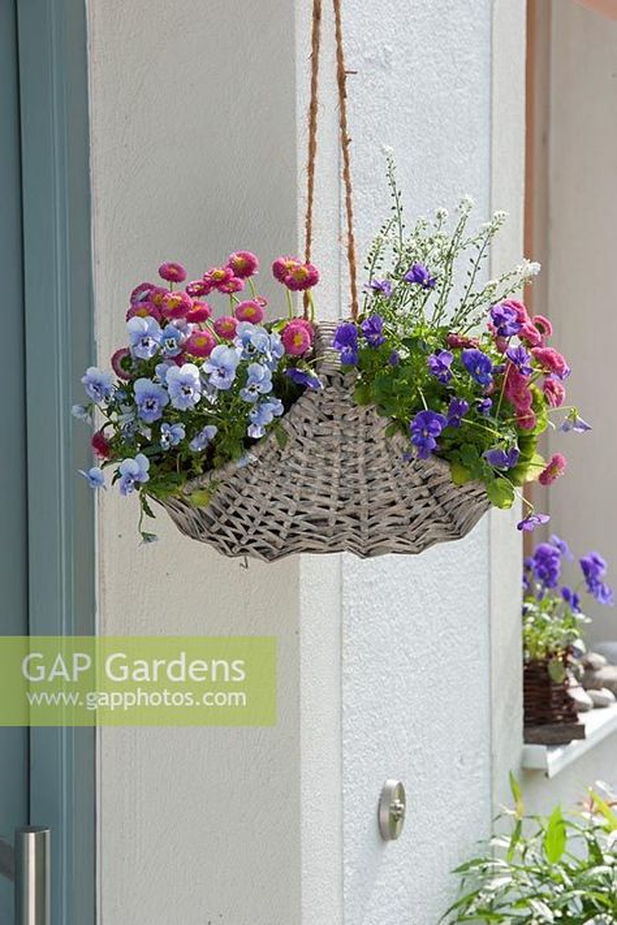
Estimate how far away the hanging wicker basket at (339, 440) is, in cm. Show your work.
Opposite edges: (334, 322), (166, 513)
Actual size ≈ 26.2 cm
Size in pixels = √((334 - 166)² + (513 - 322)²) = 254 px
Focal length ≈ 2670 px
Depth = focal length × actual size / size in pixels = 2670 × 26.2 / 254 = 275.4 cm
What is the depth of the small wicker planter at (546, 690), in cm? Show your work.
Opposite edges: (544, 660), (544, 725)
Actual size ≈ 11.2 cm
Size in pixels = 725 - 660 = 65 px
Depth = focal length × actual size / size in pixels = 2670 × 11.2 / 65 = 460.1 cm
